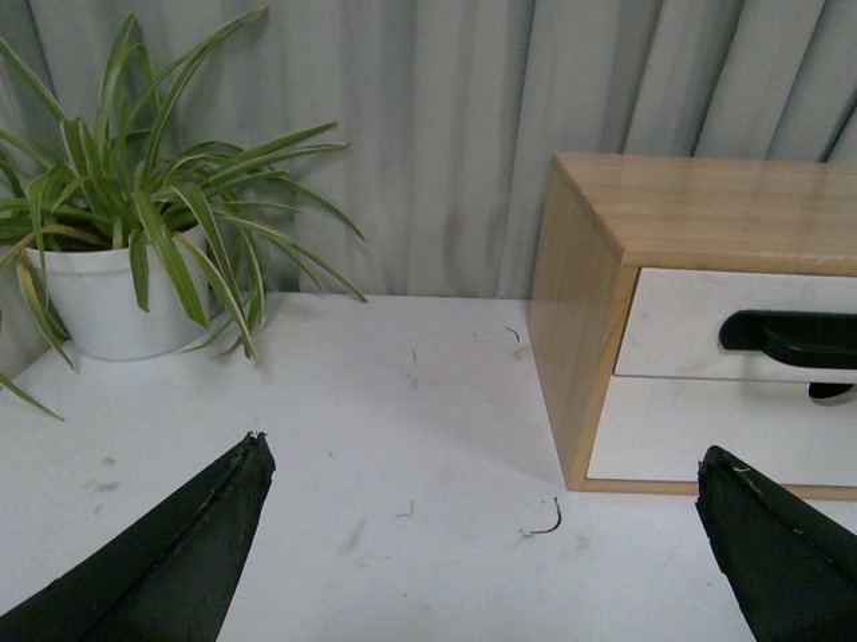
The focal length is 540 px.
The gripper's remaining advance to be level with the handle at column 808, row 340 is 7.8 inches.
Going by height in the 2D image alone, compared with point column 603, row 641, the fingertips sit higher.
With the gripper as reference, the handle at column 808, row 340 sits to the right.
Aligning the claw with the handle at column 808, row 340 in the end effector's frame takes 8.8 inches to the right and 3.9 inches down.
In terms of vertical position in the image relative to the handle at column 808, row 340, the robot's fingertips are further down.
